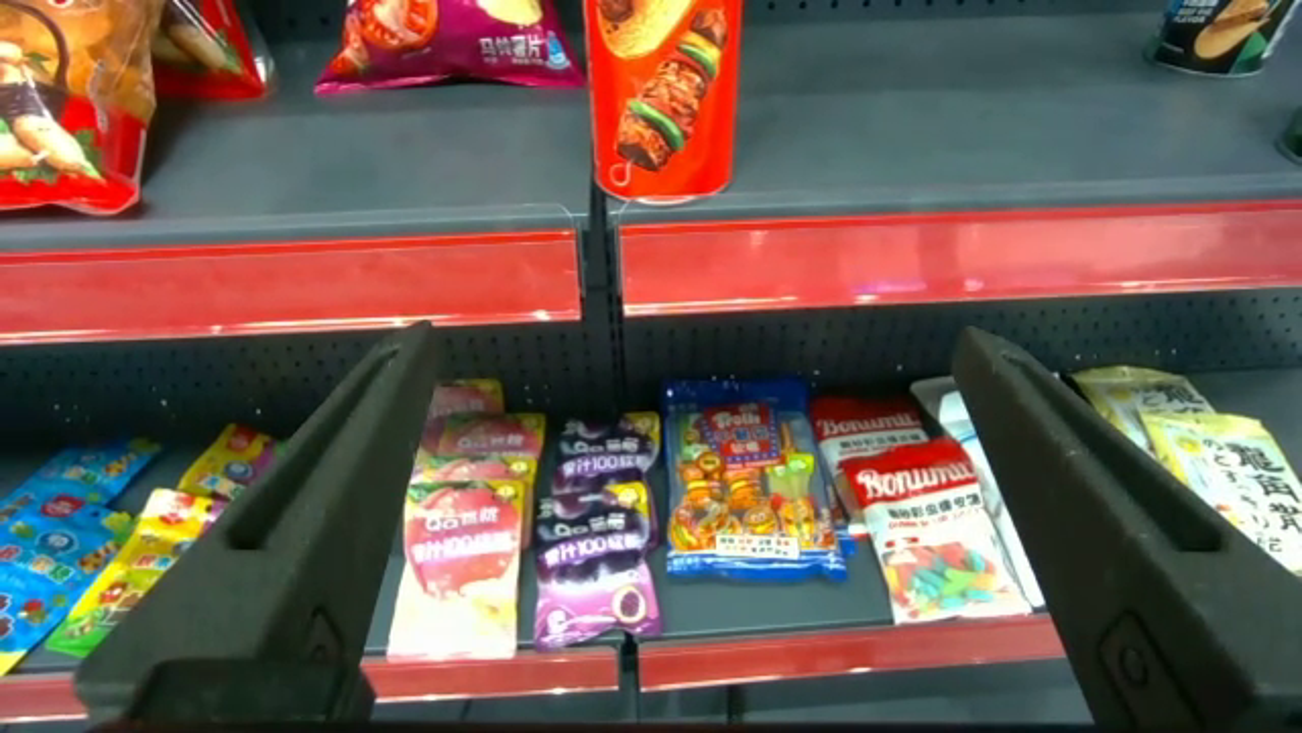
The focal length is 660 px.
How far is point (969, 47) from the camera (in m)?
0.477
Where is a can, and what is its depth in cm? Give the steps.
Location: (662, 41)
Opposite edges: (593, 101), (735, 101)
Apparent size = 735 - 593 = 142 px
True size ~ 6.0 cm
Depth = focal length * true size / apparent size = 660 * 6.0 / 142 = 27.9 cm
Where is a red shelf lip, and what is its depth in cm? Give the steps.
Location: (1176, 247)
Opposite edges: (960, 213), (964, 300)
Apparent size = sqrt((964 - 960)**2 + (300 - 213)**2) = 87 px
True size ~ 3.9 cm
Depth = focal length * true size / apparent size = 660 * 3.9 / 87 = 29.6 cm
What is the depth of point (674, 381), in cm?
74.9
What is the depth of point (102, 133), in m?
0.315
